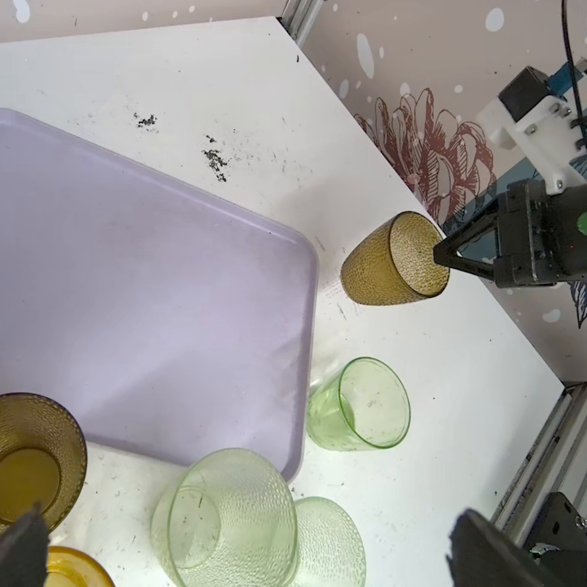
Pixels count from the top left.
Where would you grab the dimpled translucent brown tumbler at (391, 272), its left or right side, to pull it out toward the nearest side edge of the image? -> right
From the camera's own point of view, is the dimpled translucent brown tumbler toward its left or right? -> right
